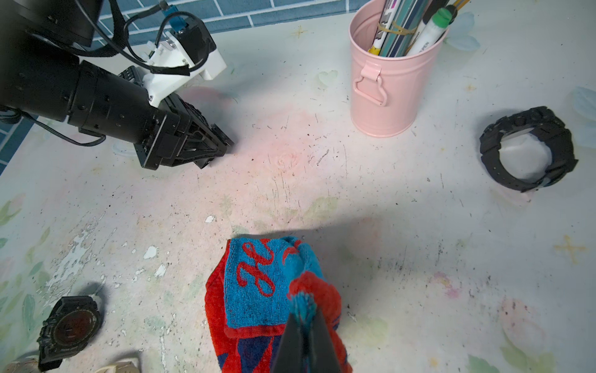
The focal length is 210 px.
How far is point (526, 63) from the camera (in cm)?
29.8
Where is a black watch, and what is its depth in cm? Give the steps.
Location: (539, 118)
Edge pixels: (516, 114), (538, 187)
Apparent size = sqrt((538 - 516)^2 + (187 - 114)^2) = 76 px
True size ≈ 7.8 cm
Distance = focal length * true size / apparent size = 210 * 7.8 / 76 = 21.6 cm
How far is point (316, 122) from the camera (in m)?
0.338
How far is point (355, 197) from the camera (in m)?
0.279
